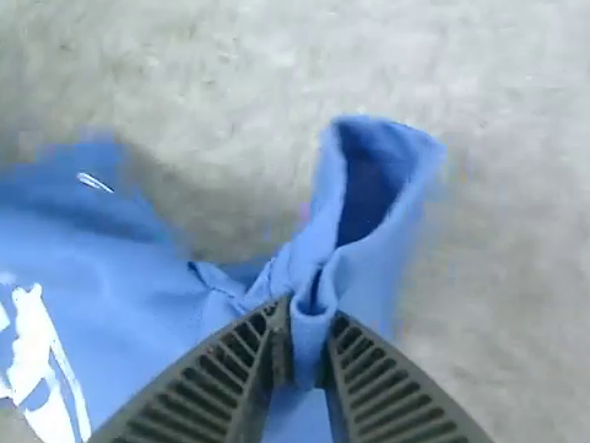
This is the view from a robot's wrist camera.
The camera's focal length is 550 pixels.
In the real scene, the spot at 276,363 and the spot at 19,315 are separated by 183 millimetres, point to point.
From where the picture was taken, the spot at 337,371 is about 107 millimetres away.
The range from the camera to the spot at 82,26 is 311 millimetres.
The front-to-back separation from the spot at 420,421 back to the spot at 276,363 is 33 millimetres.
Seen from the camera, the spot at 19,315 lies at a depth of 262 millimetres.
